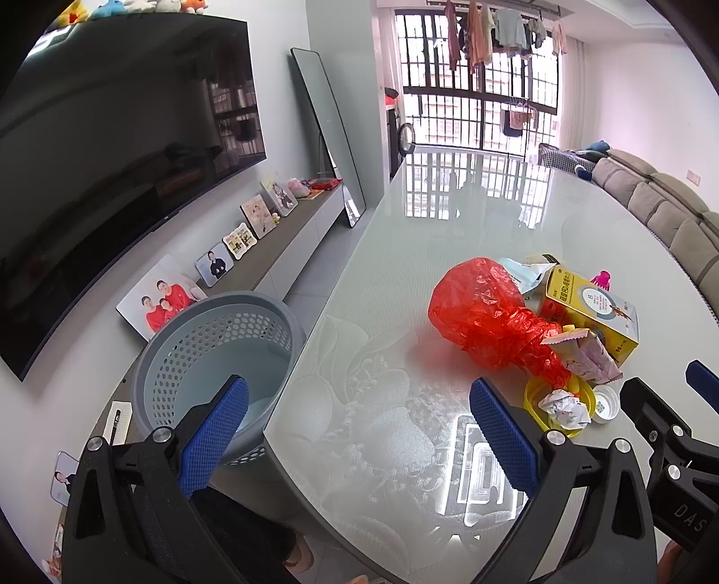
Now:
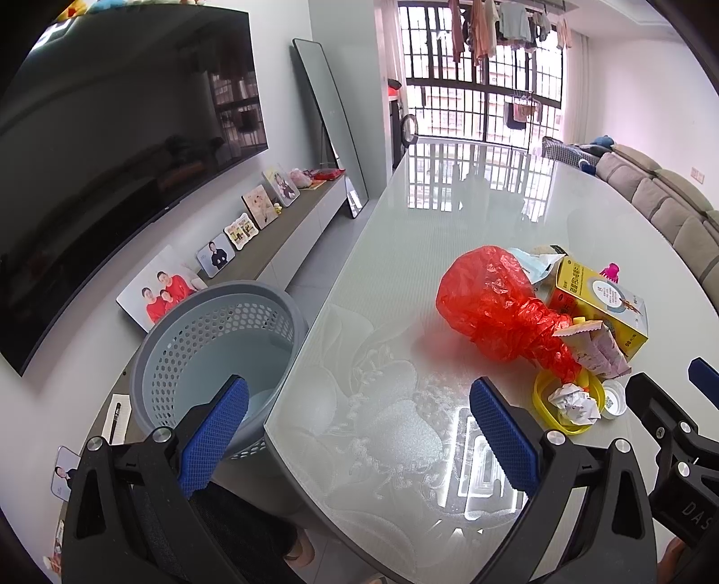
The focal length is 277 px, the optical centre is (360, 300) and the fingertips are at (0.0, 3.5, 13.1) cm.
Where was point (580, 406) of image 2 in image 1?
[569, 411]
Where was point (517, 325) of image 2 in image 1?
[507, 333]
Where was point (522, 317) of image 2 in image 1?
[511, 326]
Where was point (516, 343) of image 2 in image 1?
[506, 351]
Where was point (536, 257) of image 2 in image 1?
[528, 266]
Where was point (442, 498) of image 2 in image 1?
[440, 504]
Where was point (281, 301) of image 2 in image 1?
[279, 311]
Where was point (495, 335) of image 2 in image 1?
[486, 344]
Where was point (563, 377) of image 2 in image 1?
[553, 383]
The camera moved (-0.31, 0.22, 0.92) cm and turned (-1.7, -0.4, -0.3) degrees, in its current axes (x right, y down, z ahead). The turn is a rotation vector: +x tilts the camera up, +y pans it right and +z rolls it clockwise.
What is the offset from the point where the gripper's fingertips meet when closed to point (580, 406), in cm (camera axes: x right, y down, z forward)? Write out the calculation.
Same point in image 1: (569, 411)
Lens distortion: too large to triangulate
Depth: about 15.3 cm
Right of the camera: about 17.2 cm
Down from the camera: about 8.3 cm
Offset = (right, down, depth) - fingertips = (17.2, 8.3, 15.3) - (0.0, 3.5, 13.1) = (17.2, 4.8, 2.2) cm
Between the fingers? no
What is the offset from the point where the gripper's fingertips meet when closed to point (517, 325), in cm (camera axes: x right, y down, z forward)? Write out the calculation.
Same point in image 1: (507, 333)
Lens distortion: too large to triangulate
Depth: about 19.0 cm
Right of the camera: about 12.3 cm
Down from the camera: about 1.9 cm
Offset = (right, down, depth) - fingertips = (12.3, 1.9, 19.0) - (0.0, 3.5, 13.1) = (12.3, -1.6, 5.9) cm
Between the fingers? no
